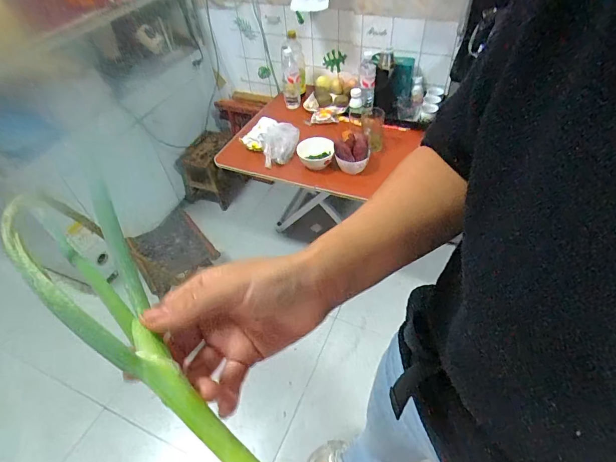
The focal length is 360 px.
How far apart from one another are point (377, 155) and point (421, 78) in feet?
1.205

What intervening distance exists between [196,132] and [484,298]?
1.721 meters

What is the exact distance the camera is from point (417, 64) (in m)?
1.369

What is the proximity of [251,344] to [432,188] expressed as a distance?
18.9cm

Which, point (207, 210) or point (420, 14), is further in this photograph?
point (207, 210)

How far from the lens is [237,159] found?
4.121 feet

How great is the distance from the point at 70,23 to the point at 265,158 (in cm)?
82.8

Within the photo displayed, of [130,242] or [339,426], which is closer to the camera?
[339,426]

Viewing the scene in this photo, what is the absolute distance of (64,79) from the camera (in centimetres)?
134.1

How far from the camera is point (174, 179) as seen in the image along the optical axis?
1791 millimetres

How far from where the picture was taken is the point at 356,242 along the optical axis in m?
0.264

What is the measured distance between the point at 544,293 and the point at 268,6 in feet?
5.239

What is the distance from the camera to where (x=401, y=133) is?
134.6cm

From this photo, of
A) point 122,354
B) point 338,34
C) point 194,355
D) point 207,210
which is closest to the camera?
point 122,354

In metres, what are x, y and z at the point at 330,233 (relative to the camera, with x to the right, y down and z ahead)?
(0.016, 0.002, 0.257)

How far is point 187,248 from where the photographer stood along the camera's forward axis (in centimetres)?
129.9

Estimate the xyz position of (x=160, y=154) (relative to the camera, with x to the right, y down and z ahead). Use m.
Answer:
(-0.698, -0.365, 1.729)

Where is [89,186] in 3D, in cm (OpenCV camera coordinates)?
(-94.2, -19.3, 157.3)

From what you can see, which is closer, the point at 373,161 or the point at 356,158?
the point at 356,158

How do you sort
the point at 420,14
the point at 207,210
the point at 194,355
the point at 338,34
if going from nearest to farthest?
the point at 194,355 → the point at 420,14 → the point at 338,34 → the point at 207,210

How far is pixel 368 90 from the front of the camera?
135.6 centimetres

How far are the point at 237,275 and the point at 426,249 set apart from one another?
0.169 metres

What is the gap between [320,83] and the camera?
158.5 centimetres
